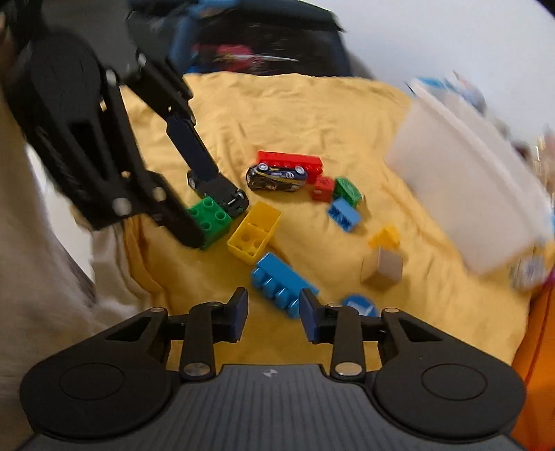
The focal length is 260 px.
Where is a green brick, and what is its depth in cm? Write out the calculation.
Location: (210, 219)
Edges: (196, 203), (220, 238)
Apparent size = √((220 - 196)² + (238 - 203)²) = 42 px
Physical size ≈ 3.5 cm
Distance from the camera = focal length × physical size / apparent size = 260 × 3.5 / 42 = 21.7 cm
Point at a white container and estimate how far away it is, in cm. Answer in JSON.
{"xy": [468, 194], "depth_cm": 25.6}
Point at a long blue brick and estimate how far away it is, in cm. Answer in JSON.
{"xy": [279, 283], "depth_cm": 18.4}
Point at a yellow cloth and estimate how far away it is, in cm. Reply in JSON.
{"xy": [295, 111], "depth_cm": 36.5}
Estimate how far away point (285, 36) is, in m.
0.81
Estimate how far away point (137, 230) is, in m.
0.18
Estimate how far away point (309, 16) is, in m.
0.50
